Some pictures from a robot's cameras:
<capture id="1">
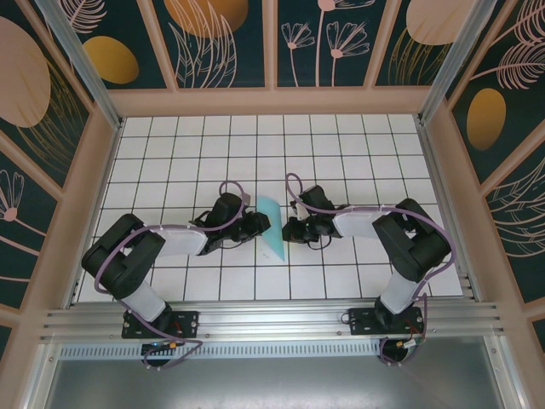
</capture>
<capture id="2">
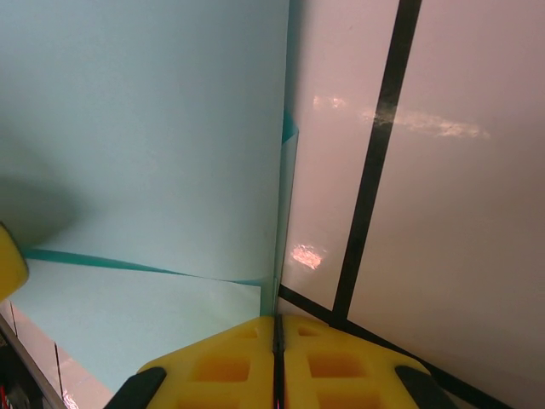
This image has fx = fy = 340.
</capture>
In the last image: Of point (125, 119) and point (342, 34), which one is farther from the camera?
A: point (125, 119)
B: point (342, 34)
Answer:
A
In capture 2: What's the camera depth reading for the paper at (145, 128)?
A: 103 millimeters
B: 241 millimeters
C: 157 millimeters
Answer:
A
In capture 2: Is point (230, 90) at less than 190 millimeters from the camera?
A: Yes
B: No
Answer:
A
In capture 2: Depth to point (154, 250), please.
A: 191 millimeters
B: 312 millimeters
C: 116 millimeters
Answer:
C
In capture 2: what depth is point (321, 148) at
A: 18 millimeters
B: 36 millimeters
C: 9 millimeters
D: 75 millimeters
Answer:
D
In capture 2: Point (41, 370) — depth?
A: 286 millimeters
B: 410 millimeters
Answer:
A
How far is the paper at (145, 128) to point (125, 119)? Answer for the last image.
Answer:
9 millimeters
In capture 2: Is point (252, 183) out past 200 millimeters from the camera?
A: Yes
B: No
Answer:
B
